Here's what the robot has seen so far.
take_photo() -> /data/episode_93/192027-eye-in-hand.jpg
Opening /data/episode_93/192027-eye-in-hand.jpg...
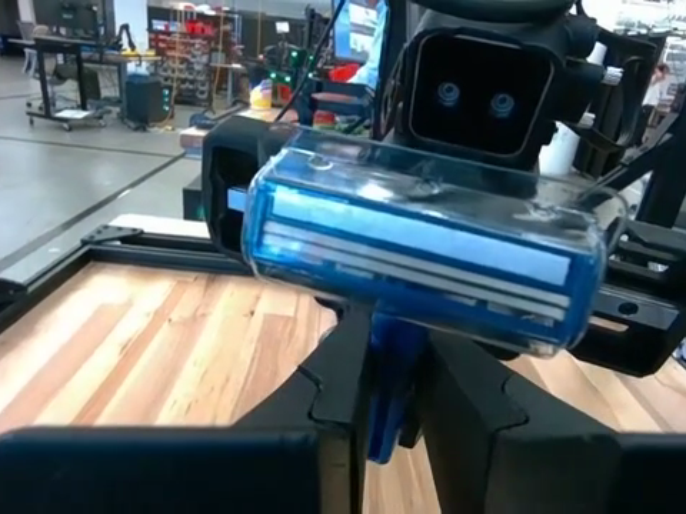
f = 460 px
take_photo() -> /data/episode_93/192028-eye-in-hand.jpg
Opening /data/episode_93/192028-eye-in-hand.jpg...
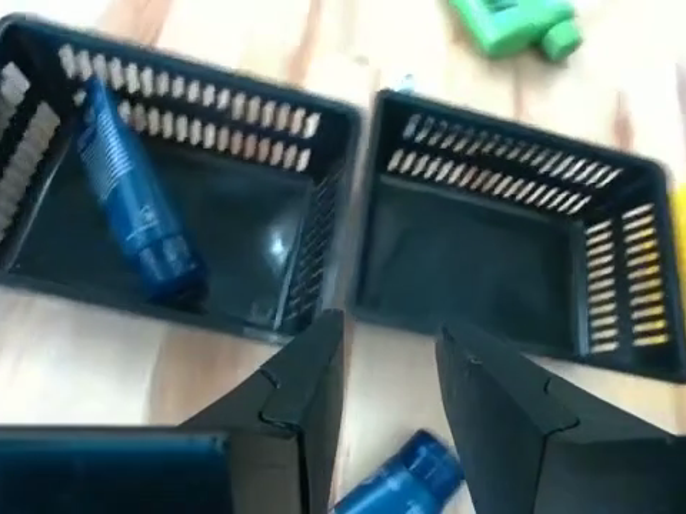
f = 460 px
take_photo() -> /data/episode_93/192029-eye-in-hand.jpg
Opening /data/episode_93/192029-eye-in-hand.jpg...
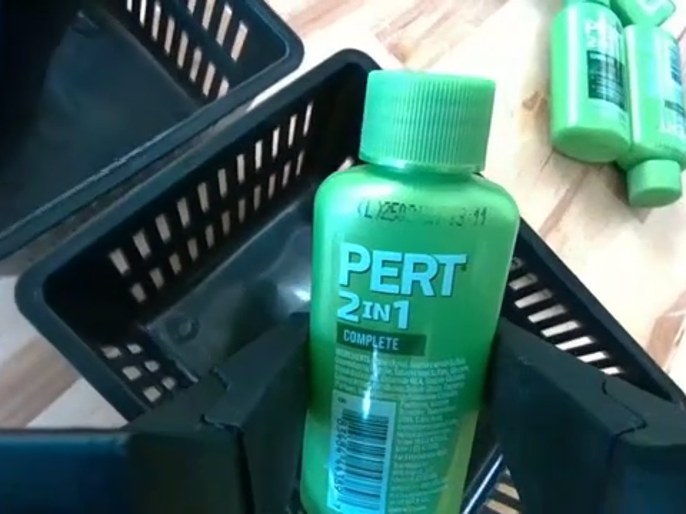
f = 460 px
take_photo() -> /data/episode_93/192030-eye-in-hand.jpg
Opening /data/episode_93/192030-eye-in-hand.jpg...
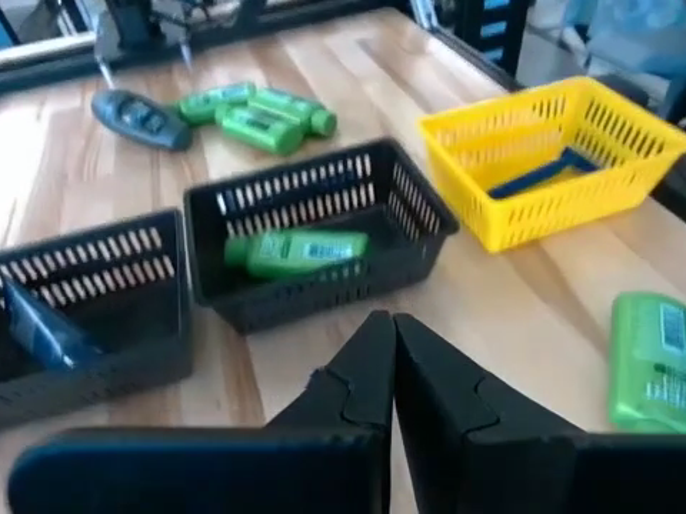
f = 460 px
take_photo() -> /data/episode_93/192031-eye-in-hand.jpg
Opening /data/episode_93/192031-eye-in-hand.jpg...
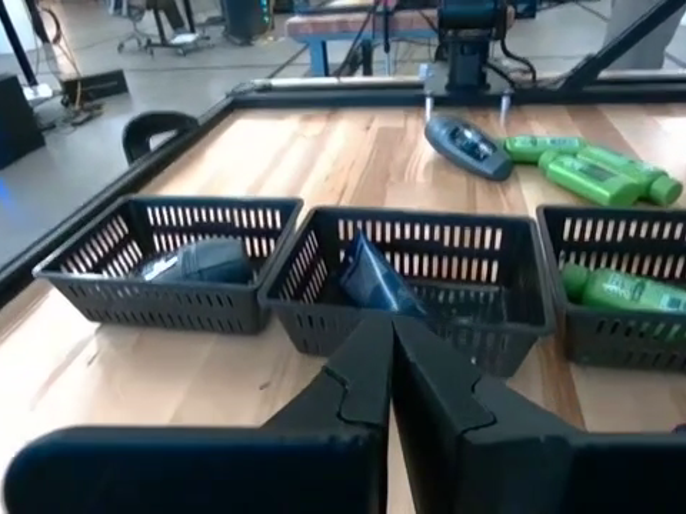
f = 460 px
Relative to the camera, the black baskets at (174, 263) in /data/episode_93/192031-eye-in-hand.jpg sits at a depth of 12.7 inches.
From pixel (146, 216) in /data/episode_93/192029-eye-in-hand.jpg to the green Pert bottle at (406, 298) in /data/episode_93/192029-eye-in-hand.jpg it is 2.7 inches.
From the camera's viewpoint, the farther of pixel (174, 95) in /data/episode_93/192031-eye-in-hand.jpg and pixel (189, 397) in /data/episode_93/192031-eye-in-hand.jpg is pixel (174, 95) in /data/episode_93/192031-eye-in-hand.jpg.
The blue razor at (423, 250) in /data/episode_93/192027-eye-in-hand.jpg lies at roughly 2.9 inches from the camera.
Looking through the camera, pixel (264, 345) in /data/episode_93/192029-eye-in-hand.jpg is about 3.5 inches away.
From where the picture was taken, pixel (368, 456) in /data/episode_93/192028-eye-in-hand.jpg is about 8.5 inches away.
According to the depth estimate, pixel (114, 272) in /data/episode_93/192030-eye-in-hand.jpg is 12.8 inches from the camera.
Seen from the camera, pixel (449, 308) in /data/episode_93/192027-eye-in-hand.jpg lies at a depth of 3.0 inches.
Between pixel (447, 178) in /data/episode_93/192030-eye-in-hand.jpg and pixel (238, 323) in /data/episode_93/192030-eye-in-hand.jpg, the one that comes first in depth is pixel (238, 323) in /data/episode_93/192030-eye-in-hand.jpg.
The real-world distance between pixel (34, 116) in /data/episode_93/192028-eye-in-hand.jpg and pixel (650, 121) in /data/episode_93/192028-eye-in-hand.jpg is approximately 15.1 inches.
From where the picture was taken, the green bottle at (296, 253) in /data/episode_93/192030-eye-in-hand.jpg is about 12.2 inches away.
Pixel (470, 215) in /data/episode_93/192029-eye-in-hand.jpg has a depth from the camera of 3.1 inches.
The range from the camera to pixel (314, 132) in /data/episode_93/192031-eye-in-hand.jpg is 25.9 inches.
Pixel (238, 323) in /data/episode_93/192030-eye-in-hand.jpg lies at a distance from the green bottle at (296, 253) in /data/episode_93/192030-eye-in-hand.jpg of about 2.4 inches.
